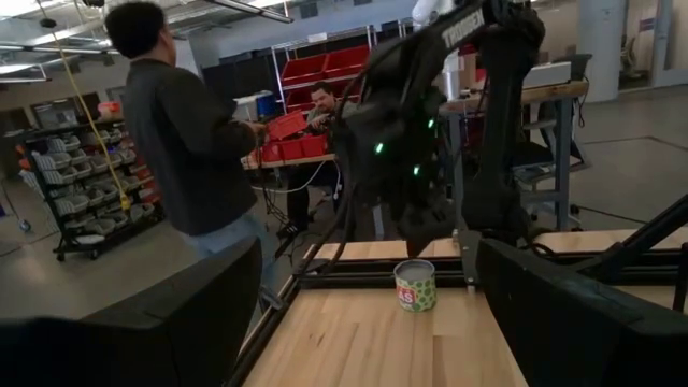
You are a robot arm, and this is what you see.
What lateral offset do the fingertips have to make up to be aligned with the green can? Answer: right 0.094 m
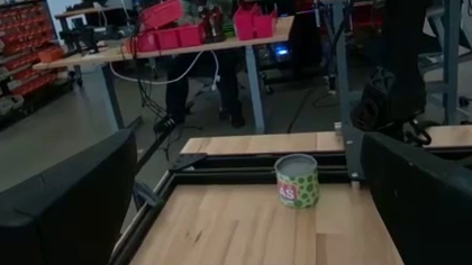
What lateral offset do the fingertips have to make up to be aligned with the green can? Answer: right 0.094 m
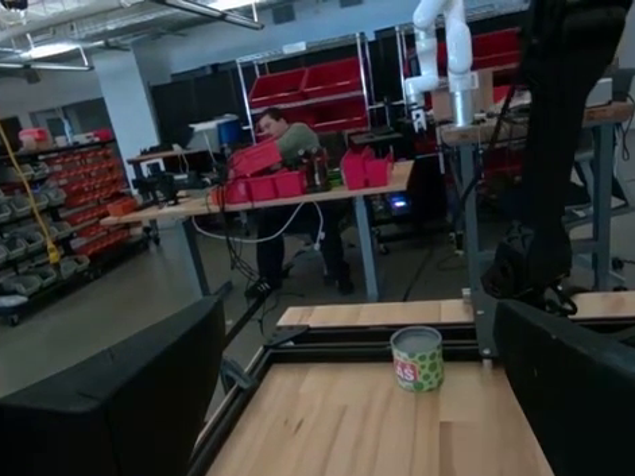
What lateral offset do the fingertips have to make up to be aligned with the green can? Answer: right 0.094 m
